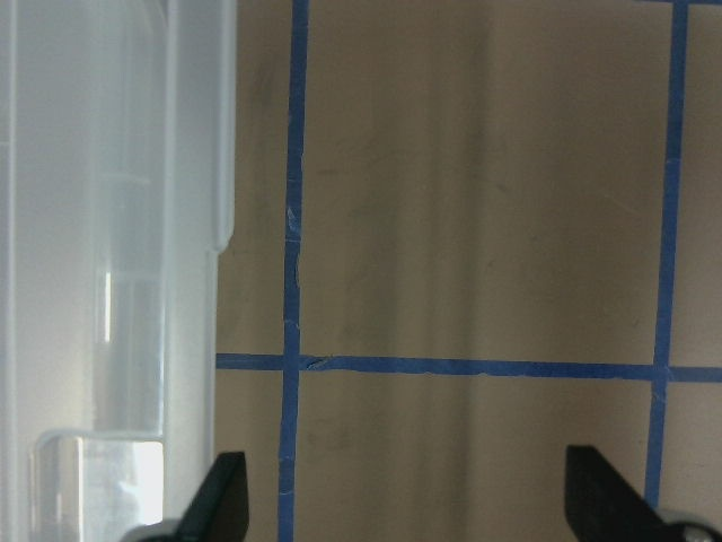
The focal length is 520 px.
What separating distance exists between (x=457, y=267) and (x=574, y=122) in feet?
0.381

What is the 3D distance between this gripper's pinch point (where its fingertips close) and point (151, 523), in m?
0.148

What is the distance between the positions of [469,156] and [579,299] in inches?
4.53

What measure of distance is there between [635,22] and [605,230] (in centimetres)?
13.1

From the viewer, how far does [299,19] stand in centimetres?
32.0

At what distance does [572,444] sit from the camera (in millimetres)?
340

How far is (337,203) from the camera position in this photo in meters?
0.327

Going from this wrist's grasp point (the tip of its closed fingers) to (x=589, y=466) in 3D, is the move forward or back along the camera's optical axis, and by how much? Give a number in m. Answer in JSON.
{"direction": "back", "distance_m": 0.029}

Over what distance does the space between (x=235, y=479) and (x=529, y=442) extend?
25.6 centimetres

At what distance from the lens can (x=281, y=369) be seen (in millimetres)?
332

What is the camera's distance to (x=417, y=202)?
0.328m

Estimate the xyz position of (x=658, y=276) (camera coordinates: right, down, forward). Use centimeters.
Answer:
(18.9, 0.3, 33.5)

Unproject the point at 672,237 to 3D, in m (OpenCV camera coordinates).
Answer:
(0.198, -0.021, 0.334)

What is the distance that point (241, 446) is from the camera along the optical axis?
334 millimetres

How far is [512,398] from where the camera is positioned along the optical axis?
33.7 centimetres

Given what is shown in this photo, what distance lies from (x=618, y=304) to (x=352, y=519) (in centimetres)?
22.0

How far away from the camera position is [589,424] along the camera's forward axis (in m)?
0.340

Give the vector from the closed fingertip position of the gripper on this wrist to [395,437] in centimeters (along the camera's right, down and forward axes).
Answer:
(0.9, 4.9, 17.6)

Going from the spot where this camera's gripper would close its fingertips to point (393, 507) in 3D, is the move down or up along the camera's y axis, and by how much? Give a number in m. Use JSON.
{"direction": "down", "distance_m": 0.095}

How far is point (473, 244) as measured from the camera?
33.1 cm

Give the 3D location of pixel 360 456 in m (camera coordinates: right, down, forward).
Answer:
(-0.002, 0.119, 0.336)

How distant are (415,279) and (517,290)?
65 millimetres
